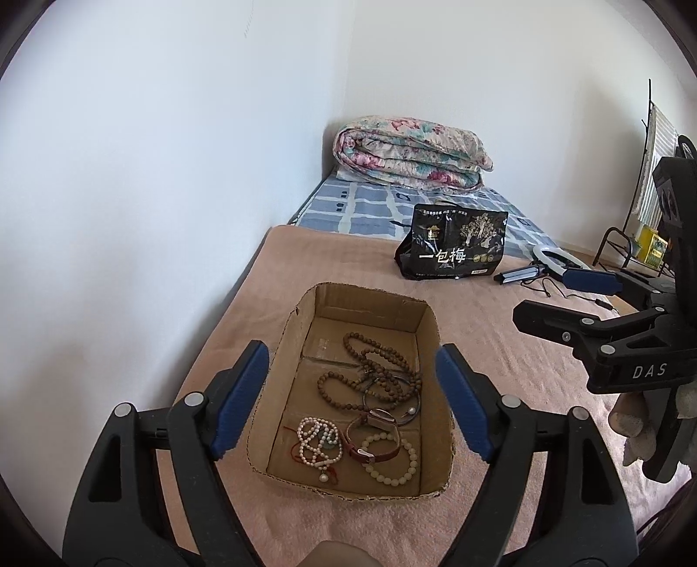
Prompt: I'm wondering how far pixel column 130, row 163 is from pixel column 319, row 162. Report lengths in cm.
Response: about 96 cm

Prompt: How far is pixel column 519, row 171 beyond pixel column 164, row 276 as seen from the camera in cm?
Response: about 119 cm

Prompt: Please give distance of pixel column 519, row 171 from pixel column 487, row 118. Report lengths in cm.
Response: about 43 cm

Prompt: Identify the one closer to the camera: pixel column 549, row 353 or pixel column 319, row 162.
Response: pixel column 549, row 353

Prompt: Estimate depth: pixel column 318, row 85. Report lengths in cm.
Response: about 79 cm

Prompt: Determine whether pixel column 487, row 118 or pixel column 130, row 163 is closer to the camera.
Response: pixel column 130, row 163

